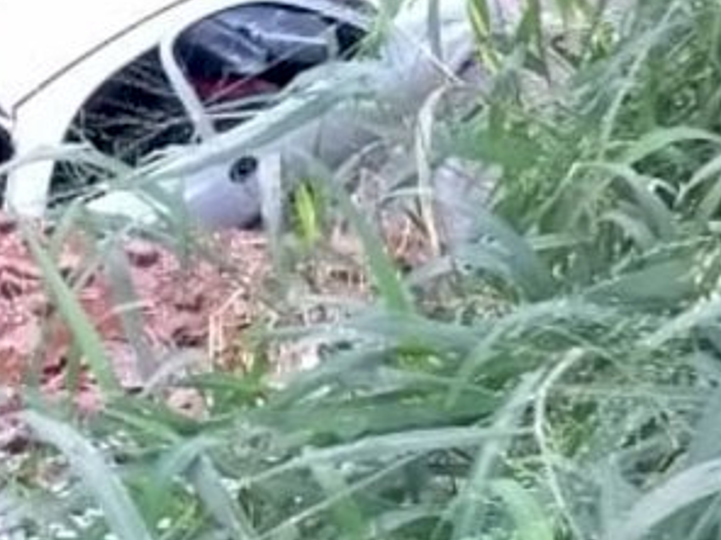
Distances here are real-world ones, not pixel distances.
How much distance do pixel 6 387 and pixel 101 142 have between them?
1306mm

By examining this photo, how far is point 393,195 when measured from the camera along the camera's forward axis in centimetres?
182

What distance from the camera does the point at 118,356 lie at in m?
2.00

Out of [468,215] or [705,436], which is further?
[468,215]

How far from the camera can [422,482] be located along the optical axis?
140cm

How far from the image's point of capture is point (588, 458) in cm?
131

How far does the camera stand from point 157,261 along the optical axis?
93.8 inches

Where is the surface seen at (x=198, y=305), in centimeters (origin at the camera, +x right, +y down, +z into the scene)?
(-16, 3, 203)

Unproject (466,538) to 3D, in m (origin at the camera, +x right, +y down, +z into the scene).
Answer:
(0.06, 0.16, 1.26)

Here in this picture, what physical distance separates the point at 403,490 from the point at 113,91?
10.6 feet

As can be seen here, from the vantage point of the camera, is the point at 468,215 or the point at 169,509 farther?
the point at 468,215

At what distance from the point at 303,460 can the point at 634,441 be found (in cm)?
21

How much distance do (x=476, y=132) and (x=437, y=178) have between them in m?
0.05

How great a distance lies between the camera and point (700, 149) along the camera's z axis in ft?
5.68

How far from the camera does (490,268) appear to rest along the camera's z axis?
1639mm

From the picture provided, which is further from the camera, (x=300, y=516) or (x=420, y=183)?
(x=420, y=183)

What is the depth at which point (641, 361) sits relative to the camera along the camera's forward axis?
139cm

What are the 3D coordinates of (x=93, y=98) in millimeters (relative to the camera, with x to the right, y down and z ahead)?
(-586, -377, 4591)

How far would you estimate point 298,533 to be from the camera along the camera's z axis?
1375mm

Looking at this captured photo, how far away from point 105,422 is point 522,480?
0.38 m

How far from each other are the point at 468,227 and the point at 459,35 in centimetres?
39
